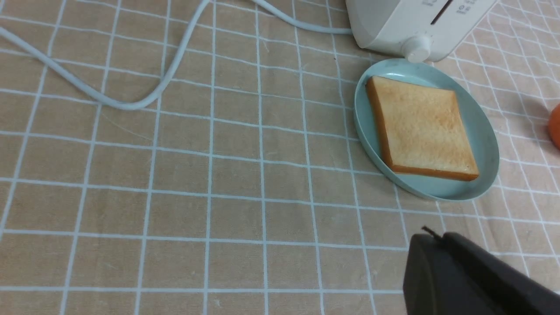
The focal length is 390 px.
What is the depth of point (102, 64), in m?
0.36
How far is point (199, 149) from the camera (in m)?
0.36
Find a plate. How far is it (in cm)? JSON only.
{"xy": [486, 144], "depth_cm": 46.3}
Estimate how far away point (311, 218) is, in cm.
37.5
